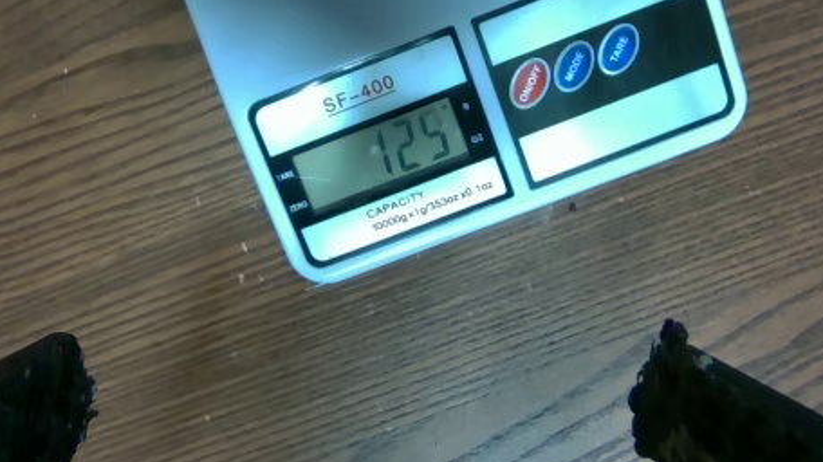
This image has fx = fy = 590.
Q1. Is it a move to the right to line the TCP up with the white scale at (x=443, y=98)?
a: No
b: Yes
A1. b

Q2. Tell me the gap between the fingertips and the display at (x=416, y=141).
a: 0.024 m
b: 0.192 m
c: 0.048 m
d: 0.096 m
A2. d

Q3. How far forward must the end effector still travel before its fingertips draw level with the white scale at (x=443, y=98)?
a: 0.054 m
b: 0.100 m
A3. b

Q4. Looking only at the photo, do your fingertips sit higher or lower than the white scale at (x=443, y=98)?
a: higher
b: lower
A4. b

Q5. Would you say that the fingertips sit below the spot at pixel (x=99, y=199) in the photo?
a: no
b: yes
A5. b

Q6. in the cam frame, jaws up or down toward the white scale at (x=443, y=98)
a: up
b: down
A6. a

